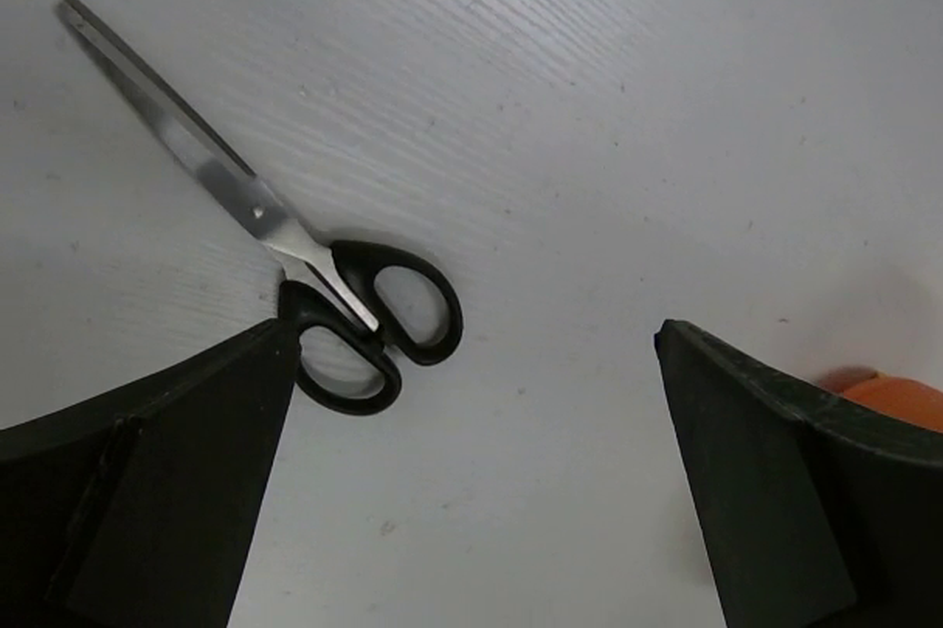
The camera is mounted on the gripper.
| fingertips → the black-handled scissors (mm) | 75 |
